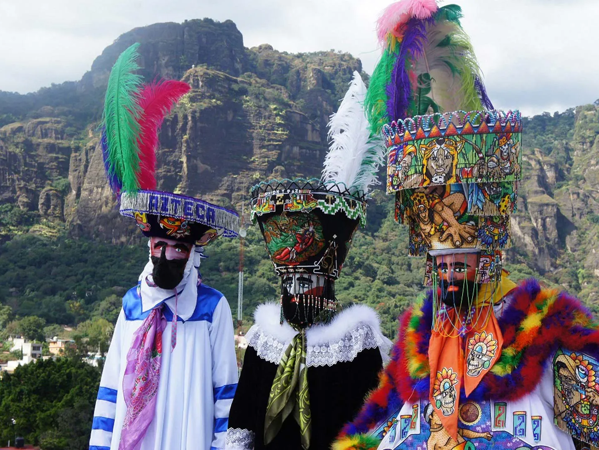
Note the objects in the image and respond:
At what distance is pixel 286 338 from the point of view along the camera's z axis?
17.1 ft

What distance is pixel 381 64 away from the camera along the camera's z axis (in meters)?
4.51

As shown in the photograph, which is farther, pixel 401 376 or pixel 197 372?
pixel 197 372

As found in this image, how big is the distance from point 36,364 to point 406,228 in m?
31.1

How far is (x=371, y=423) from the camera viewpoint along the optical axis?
175 inches

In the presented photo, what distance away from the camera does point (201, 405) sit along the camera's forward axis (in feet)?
18.4

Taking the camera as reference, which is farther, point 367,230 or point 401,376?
point 367,230

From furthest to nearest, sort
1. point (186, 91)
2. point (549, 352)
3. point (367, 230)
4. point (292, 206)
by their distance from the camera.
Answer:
1. point (367, 230)
2. point (186, 91)
3. point (292, 206)
4. point (549, 352)

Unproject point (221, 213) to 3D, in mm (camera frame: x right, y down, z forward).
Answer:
(-565, -86, 5947)

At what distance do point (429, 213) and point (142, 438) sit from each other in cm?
277

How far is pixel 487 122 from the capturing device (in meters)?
3.91

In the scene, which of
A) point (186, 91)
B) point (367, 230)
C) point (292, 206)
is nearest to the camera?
point (292, 206)

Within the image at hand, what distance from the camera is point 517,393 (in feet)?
12.6

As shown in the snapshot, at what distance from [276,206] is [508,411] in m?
2.01

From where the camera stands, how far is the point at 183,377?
226 inches

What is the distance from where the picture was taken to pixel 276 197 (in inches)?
205

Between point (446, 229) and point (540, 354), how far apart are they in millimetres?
749

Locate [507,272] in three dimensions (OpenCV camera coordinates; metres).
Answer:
(1.13, 0.26, 4.45)

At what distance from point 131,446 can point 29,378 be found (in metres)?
28.4

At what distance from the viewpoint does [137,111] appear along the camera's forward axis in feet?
19.9

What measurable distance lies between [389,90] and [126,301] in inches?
110

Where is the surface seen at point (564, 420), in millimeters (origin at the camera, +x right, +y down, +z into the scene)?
(1239, 914, 3827)

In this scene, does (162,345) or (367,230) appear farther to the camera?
(367,230)
